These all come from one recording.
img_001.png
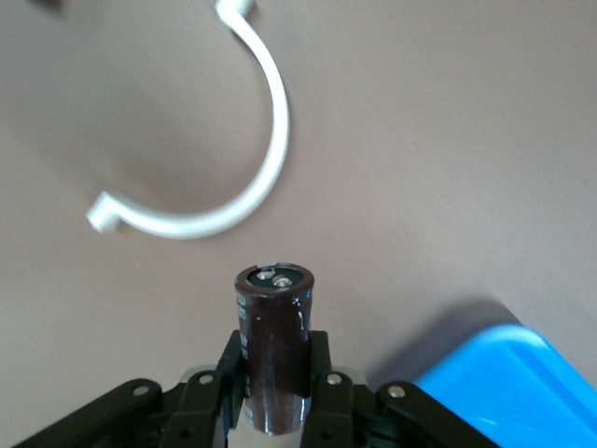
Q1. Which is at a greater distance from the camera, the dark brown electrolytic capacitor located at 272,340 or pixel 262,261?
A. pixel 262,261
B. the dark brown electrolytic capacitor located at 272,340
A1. A

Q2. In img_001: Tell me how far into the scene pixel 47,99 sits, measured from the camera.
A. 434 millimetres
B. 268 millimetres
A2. B

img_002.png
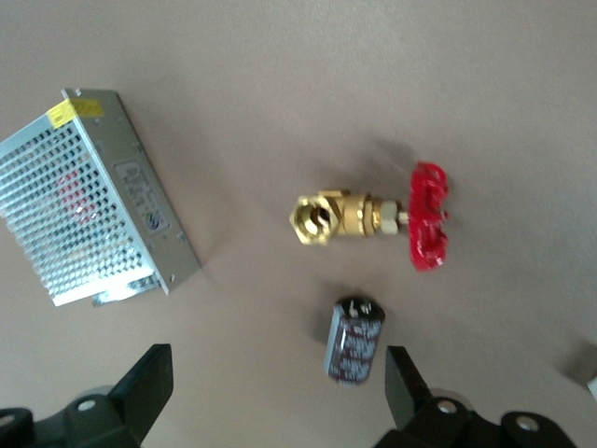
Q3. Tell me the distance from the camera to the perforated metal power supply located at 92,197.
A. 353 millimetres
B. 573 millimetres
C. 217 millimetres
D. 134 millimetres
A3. C

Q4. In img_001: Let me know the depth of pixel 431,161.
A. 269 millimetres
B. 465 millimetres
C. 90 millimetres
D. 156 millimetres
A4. A

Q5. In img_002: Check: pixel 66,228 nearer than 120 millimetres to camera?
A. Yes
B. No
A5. B

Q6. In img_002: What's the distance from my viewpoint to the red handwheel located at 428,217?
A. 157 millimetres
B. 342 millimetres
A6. A

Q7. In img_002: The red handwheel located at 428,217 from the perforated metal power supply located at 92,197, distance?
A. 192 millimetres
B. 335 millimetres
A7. A

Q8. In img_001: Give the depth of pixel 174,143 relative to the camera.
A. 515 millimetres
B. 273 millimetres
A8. B

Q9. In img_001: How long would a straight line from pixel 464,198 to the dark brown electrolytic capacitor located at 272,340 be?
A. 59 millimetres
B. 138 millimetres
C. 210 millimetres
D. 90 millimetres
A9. C

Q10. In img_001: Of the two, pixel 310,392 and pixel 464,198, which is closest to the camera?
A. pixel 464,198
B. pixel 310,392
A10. B

